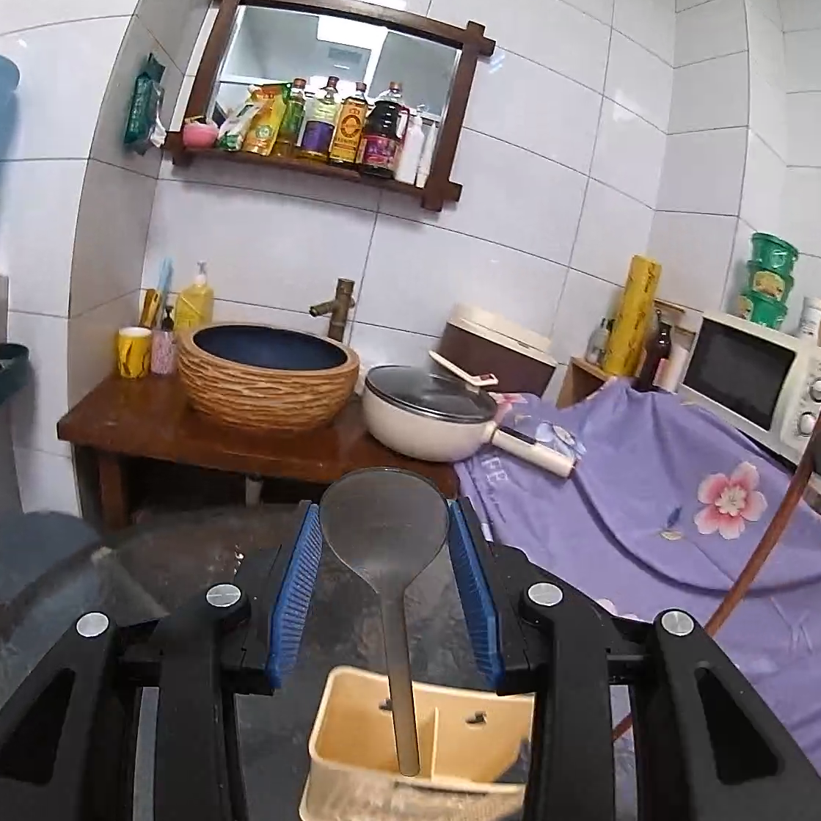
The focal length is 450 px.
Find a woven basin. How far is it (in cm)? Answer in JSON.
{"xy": [250, 376], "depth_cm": 75.9}
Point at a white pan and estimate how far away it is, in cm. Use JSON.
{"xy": [422, 415], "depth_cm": 83.0}
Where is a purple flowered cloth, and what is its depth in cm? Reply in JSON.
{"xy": [662, 511], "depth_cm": 79.8}
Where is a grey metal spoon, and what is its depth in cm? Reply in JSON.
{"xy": [385, 522], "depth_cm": 11.8}
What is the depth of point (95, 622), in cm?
6.5
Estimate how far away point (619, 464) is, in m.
0.924
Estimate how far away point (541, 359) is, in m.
1.074
